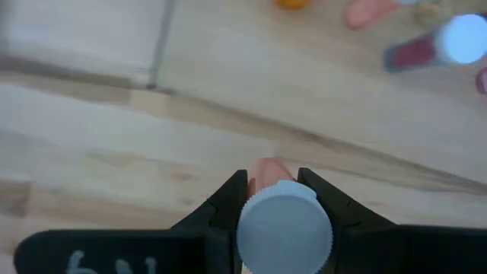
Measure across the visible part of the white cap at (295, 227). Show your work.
Physical size: about 2.6 cm
Edge pixels: (237, 227), (331, 227)
Size in pixels = 331 - 237 = 94 px
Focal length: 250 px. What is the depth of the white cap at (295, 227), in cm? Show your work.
Distance = focal length * physical size / size in pixels = 250 * 2.6 / 94 = 6.9 cm
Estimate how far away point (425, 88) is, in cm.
20.2
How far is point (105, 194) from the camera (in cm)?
24.6
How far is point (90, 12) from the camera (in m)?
0.221
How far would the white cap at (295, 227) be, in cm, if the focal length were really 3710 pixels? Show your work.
Distance = focal length * physical size / size in pixels = 3710 * 2.6 / 94 = 102.6 cm
